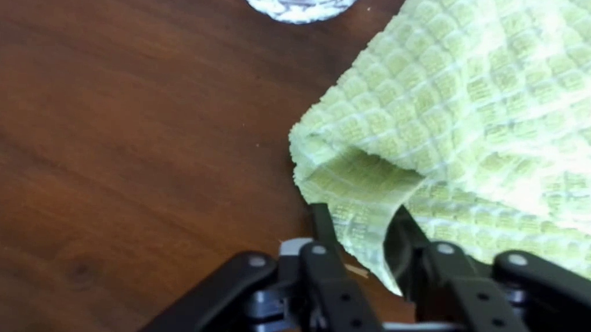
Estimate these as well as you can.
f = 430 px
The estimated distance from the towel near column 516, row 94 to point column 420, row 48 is 3.9 centimetres.
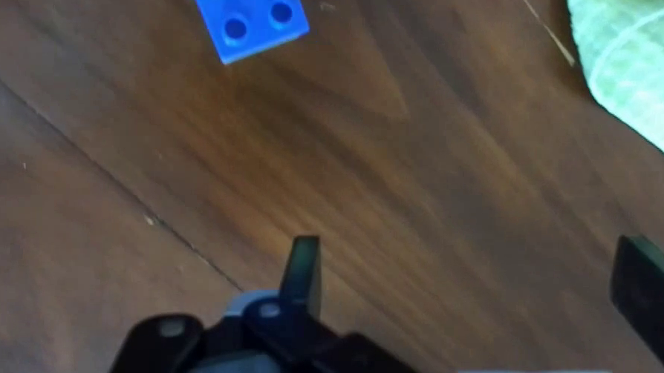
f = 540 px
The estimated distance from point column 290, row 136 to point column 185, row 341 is 13.9 centimetres.
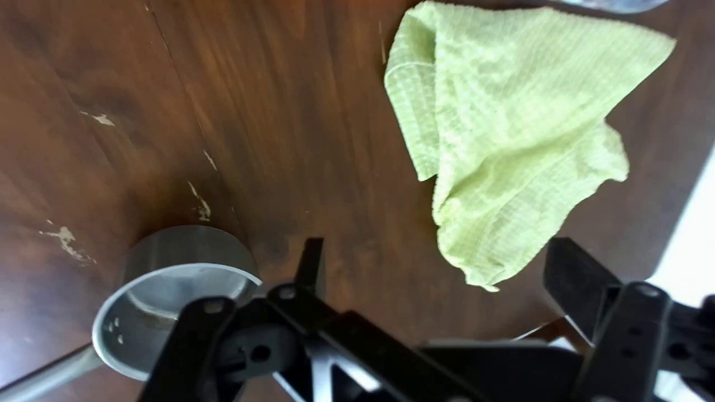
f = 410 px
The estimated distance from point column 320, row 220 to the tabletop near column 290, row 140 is 10.9 centimetres.
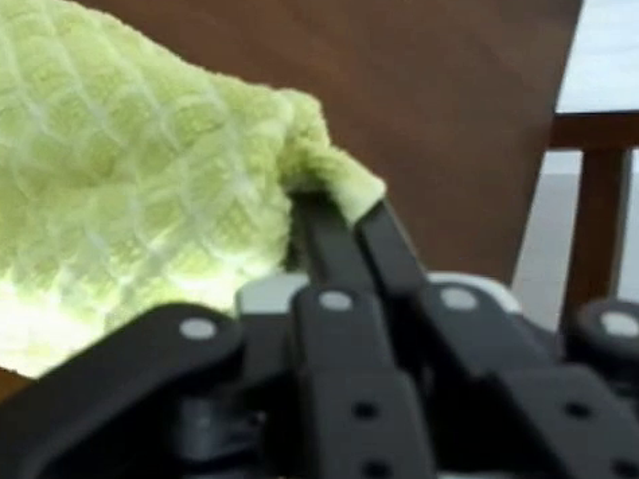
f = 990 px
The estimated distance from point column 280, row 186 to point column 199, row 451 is 5.9 centimetres.
